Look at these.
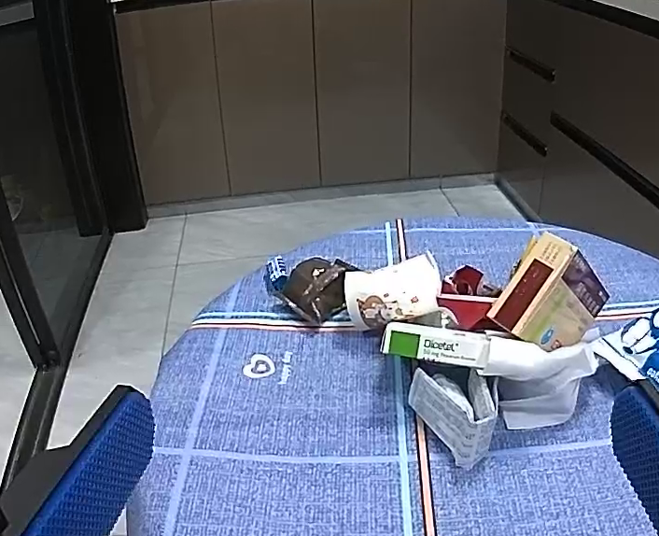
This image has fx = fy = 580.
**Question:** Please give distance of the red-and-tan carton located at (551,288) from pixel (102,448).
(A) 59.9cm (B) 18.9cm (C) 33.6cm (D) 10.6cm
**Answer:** (C) 33.6cm

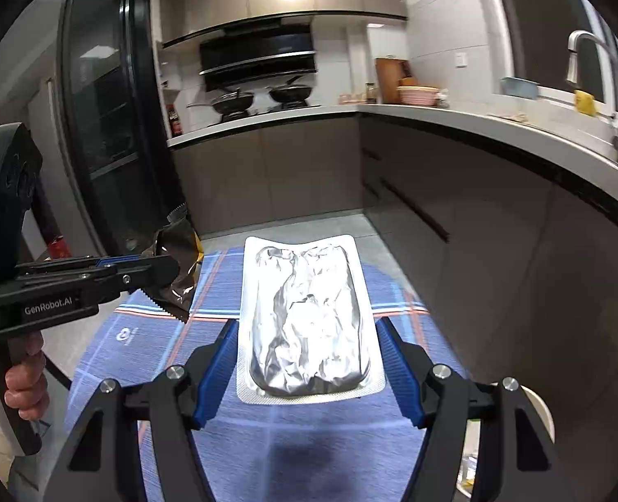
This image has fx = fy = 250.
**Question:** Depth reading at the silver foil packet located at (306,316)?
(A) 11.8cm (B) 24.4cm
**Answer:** (A) 11.8cm

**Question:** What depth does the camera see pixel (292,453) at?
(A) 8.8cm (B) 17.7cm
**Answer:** (B) 17.7cm

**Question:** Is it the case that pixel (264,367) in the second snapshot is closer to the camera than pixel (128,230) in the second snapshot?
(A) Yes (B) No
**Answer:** (A) Yes

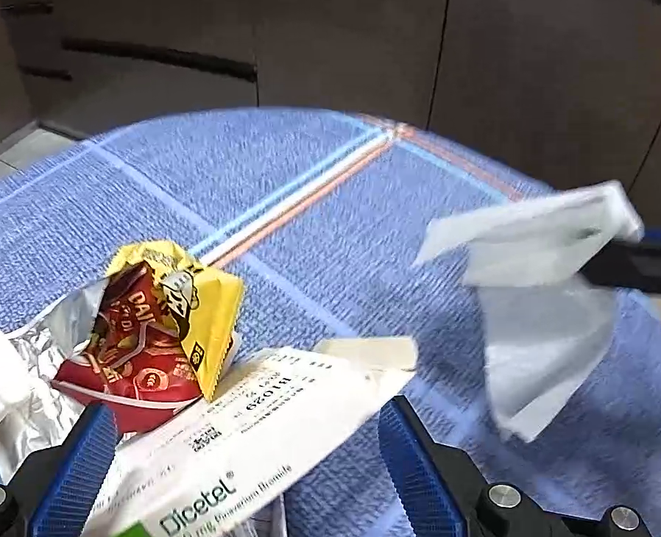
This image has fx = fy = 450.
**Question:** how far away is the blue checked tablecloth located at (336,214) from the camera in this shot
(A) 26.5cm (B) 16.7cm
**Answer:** (A) 26.5cm

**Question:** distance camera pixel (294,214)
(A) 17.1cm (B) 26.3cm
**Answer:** (B) 26.3cm

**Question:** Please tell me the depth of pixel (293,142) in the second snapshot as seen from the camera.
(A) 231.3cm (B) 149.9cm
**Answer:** (B) 149.9cm

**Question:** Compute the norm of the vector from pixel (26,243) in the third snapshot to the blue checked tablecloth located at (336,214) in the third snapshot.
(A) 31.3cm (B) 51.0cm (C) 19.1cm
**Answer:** (C) 19.1cm

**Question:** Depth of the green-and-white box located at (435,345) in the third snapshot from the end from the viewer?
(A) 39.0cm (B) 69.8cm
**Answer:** (A) 39.0cm

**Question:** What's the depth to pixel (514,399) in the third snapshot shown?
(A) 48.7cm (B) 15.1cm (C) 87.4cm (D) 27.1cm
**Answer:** (B) 15.1cm

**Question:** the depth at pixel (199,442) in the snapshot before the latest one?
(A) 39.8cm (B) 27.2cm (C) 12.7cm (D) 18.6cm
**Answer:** (D) 18.6cm

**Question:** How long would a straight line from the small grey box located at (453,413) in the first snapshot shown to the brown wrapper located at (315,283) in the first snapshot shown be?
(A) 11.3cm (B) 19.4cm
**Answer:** (B) 19.4cm

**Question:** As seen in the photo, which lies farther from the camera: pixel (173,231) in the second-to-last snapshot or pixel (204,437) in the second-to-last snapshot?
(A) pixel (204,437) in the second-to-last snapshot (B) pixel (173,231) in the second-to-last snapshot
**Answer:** (A) pixel (204,437) in the second-to-last snapshot

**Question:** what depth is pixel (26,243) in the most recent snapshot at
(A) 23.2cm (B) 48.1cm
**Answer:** (A) 23.2cm

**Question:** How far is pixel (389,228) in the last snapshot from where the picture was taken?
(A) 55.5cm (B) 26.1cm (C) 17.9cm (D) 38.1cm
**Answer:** (B) 26.1cm

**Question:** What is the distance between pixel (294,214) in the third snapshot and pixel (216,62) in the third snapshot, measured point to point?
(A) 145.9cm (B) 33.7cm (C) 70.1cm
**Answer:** (C) 70.1cm

